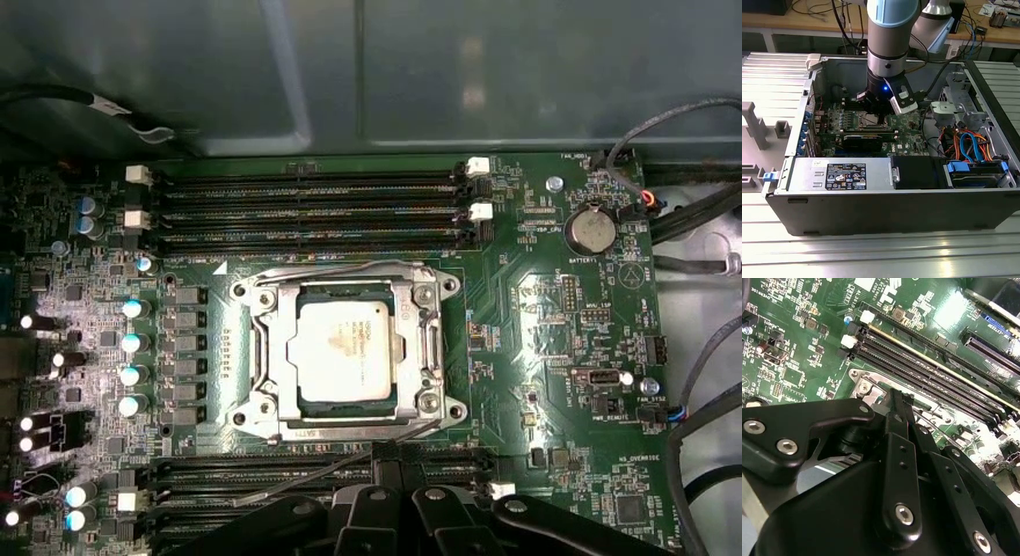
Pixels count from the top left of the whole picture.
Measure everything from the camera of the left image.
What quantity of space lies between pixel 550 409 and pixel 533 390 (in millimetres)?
11

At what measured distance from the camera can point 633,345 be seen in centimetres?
20.6

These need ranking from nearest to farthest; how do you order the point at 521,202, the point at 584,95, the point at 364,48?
the point at 364,48 < the point at 584,95 < the point at 521,202

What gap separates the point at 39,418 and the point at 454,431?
0.574 ft

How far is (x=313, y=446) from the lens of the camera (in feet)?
0.645

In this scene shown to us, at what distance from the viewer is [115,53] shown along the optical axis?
14.6 cm

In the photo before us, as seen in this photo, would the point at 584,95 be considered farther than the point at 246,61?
Yes

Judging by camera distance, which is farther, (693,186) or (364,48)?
(693,186)

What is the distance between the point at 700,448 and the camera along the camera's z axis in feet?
0.699

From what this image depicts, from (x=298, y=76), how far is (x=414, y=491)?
0.445ft

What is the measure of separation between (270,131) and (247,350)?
0.318 feet

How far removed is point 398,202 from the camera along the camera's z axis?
20.8cm

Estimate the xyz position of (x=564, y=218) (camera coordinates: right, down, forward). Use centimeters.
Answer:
(9.0, -3.1, 21.3)

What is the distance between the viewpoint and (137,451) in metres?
0.196

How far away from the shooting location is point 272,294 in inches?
7.85

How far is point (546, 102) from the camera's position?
17.7 cm

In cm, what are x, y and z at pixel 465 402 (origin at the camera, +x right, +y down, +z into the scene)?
(4.1, 5.2, 20.1)
